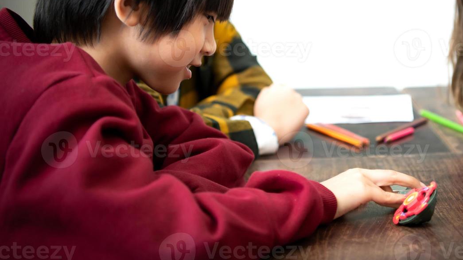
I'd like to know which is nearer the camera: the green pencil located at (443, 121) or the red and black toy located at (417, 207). The red and black toy is closer.
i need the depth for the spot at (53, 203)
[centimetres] About 65.2 cm from the camera.
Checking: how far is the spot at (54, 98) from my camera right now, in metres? About 0.669 m.
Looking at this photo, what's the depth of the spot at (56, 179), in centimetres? Looks like 65.0 cm.
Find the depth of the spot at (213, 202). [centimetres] It's about 69.8 cm away.
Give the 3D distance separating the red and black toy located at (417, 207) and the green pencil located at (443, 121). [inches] Somewhere around 16.4 in.
